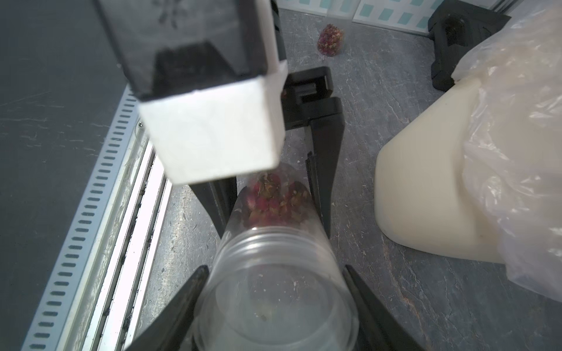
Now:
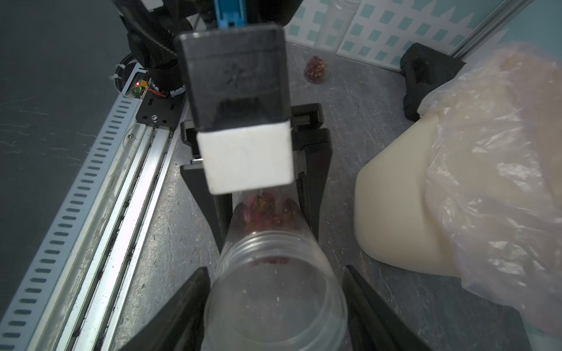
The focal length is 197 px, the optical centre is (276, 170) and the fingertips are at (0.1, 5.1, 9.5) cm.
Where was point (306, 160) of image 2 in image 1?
[312, 137]
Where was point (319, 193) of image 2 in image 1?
[329, 176]
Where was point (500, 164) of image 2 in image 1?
out of view
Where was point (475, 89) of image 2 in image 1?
[534, 39]
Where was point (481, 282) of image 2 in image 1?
[534, 275]
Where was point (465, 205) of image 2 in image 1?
[517, 184]
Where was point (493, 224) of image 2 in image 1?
[555, 206]
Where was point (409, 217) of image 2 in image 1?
[441, 198]
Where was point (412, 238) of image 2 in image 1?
[443, 222]
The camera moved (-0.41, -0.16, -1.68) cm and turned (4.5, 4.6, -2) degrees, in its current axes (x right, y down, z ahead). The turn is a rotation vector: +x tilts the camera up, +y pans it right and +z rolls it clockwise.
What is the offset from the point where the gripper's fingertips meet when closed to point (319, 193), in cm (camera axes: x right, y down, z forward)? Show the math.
Same point in image 1: (329, 176)
Lens distortion: small
With the camera's turn undone = (329, 176) rotated by (-4.5, -4.6, 2) degrees = (312, 193)
Shift in x = 312 - 319 = -7 px, too small to triangulate
Depth by eye: about 14.2 cm
Right of the camera = (x - centre x) * depth / focal length = (319 - 276) * 14.2 / 197 = 3.1 cm
Down from the camera = (y - centre y) * depth / focal length = (193 - 170) * 14.2 / 197 = 1.7 cm
Offset = (right, down, depth) - fingertips = (3.1, 1.7, 14.2) - (0.1, 5.1, 9.5) = (3.0, -3.4, 4.7) cm
If I closed now, would that point be between the fingertips? no
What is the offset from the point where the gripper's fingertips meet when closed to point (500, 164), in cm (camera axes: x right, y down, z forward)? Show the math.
Same point in image 1: out of view, so can't triangulate
Depth by eye: about 15.0 cm
Right of the camera = (x - centre x) * depth / focal length = (500 - 276) * 15.0 / 197 = 17.1 cm
Down from the camera = (y - centre y) * depth / focal length = (164 - 170) * 15.0 / 197 = -0.5 cm
Offset = (right, down, depth) - fingertips = (17.1, -0.5, 15.0) - (0.1, 5.1, 9.5) = (17.0, -5.6, 5.5) cm
If I closed now, would that point be between the fingertips? no
